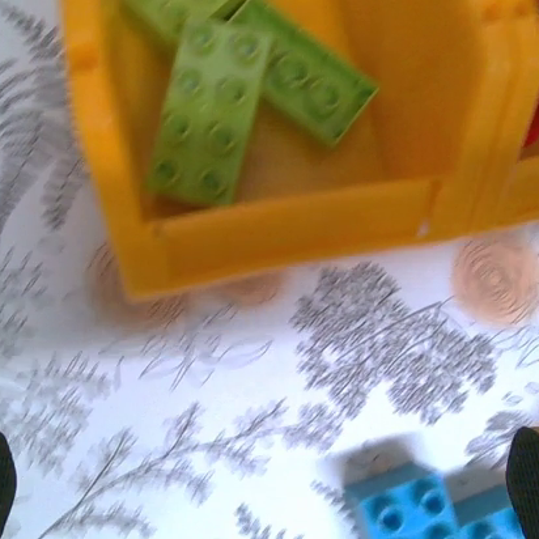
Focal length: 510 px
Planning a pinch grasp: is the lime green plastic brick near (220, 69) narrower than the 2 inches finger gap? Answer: Yes
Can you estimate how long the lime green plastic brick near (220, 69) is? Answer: About 2.5 inches
